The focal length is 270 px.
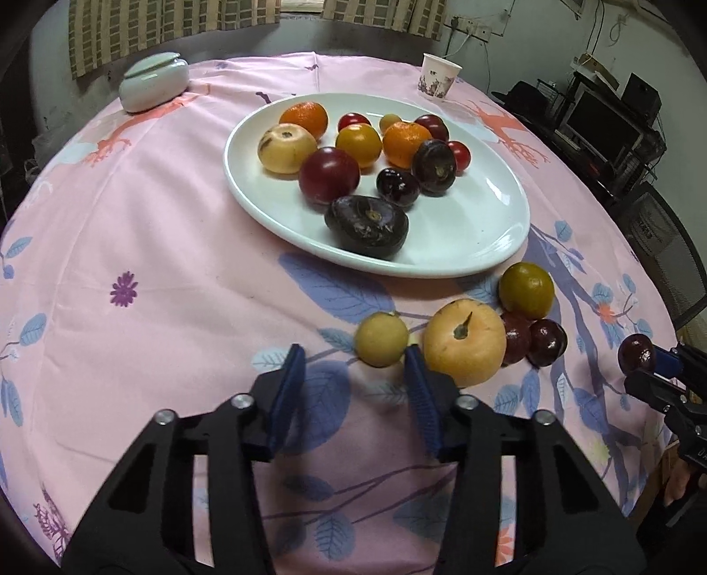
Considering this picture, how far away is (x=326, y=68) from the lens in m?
0.417

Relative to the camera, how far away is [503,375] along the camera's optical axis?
13.7 centimetres

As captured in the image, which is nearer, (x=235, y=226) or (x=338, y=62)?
(x=235, y=226)

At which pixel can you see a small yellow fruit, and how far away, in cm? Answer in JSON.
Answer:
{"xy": [382, 339], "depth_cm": 12.0}

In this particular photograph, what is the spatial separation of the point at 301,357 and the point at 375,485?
69mm

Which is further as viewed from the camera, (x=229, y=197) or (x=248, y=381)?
(x=229, y=197)

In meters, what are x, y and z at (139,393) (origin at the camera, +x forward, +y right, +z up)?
(0.099, -0.111, -0.059)

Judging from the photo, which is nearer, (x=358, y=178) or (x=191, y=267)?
(x=191, y=267)

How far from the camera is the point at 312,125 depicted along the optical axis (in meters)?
0.204

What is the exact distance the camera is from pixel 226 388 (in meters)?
0.113

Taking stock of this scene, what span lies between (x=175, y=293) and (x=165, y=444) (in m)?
0.105

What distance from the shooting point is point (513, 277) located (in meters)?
0.151

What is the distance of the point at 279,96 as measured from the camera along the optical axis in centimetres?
29.0

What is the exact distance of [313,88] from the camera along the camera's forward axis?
35.2 cm

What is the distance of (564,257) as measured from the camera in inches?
8.13

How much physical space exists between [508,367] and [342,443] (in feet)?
0.351

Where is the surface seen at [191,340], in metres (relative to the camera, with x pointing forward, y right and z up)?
(0.122, -0.085, -0.031)

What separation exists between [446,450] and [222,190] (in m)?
0.215
